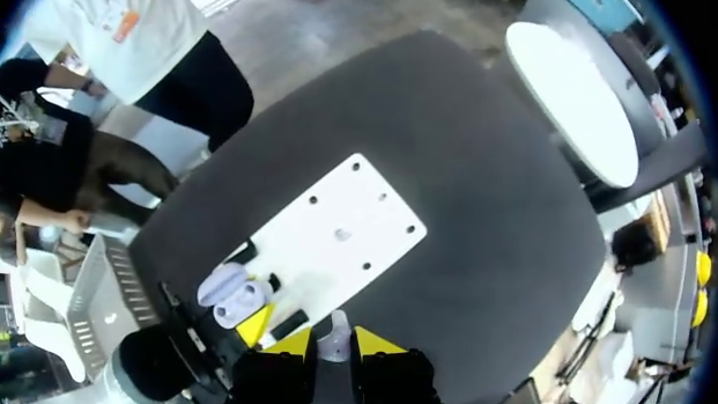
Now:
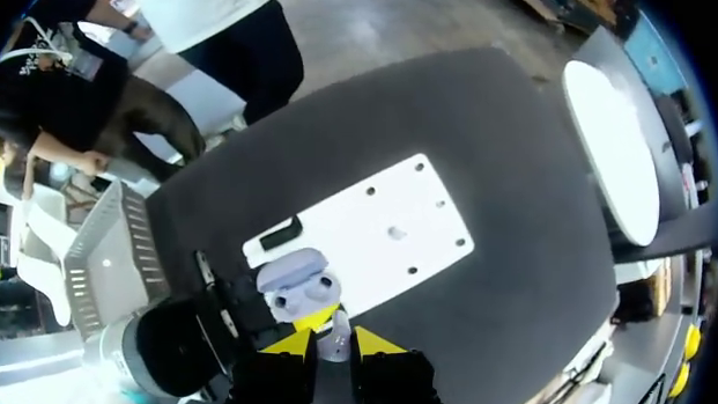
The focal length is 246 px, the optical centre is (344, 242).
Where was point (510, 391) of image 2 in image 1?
[504, 368]
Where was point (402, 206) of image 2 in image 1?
[346, 207]
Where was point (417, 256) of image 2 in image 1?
[369, 251]
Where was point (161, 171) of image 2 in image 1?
[140, 217]
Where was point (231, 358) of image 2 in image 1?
[201, 369]
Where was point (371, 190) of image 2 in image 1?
[313, 199]
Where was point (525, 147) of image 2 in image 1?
[467, 121]
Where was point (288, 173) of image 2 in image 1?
[239, 199]
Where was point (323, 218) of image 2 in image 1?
[274, 235]
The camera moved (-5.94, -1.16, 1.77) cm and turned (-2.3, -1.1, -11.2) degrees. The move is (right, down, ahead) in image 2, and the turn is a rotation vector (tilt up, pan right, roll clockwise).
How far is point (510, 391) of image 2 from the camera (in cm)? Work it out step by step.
Match in image 1: (504, 368)
Lens distortion: too large to triangulate
Depth by eye ≈ 29.5 cm
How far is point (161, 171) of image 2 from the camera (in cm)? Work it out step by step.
Match in image 1: (140, 217)
Lens distortion: too large to triangulate
Depth by eye ≈ 82.8 cm
